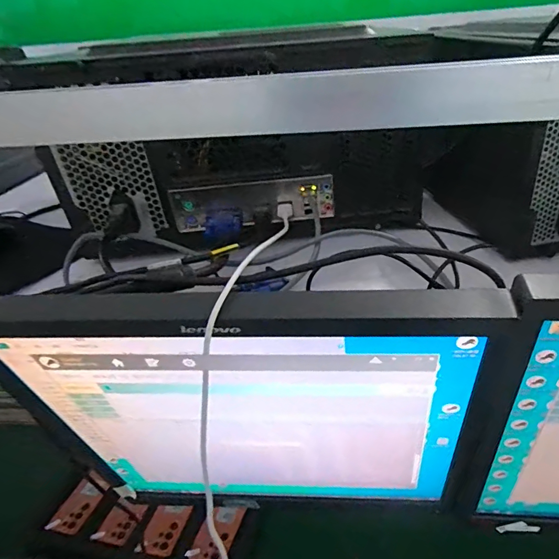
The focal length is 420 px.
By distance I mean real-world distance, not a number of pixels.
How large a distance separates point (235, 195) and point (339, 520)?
69.3cm

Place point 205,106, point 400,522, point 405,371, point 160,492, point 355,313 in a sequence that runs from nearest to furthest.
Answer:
point 205,106
point 355,313
point 405,371
point 160,492
point 400,522

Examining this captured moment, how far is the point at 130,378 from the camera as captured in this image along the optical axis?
0.33 meters

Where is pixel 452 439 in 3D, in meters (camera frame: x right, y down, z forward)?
(0.147, 0.135, 0.328)

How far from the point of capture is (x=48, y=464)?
135.4 cm

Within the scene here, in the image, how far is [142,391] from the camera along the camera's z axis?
0.34 metres

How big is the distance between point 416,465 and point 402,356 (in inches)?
6.65

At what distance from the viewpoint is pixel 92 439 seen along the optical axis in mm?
409

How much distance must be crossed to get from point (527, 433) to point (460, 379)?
0.300 ft

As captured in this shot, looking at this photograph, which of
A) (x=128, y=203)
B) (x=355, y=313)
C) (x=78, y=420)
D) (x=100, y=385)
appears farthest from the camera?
(x=128, y=203)

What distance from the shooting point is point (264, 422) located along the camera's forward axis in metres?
0.35

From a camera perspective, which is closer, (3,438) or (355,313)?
(355,313)

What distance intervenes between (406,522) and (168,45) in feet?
2.69

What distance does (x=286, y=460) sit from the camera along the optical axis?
398 mm

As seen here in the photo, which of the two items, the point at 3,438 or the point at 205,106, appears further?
the point at 3,438

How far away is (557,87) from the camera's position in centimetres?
17.9

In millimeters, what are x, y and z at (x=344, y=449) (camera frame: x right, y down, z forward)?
(61, 156, 368)

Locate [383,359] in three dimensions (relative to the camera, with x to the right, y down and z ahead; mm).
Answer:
(71, 55, 271)

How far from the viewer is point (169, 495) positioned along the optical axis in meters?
0.48

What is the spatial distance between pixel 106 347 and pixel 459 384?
24.5cm

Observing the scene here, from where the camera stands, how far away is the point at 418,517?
73.1 cm

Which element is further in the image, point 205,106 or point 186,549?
point 186,549

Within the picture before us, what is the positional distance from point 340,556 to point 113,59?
842mm
